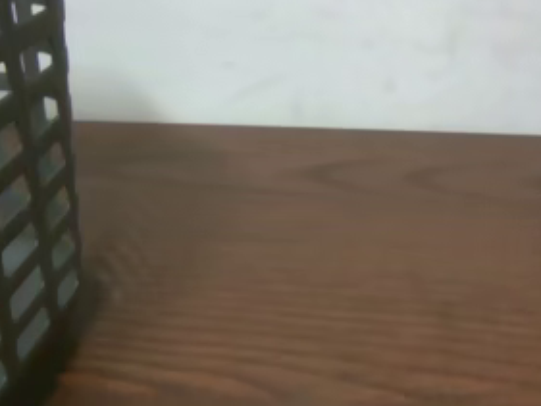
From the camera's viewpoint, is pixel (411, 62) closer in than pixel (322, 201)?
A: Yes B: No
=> B
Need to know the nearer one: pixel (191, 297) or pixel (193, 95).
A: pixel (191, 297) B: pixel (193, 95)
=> A
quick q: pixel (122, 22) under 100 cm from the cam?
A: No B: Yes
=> B
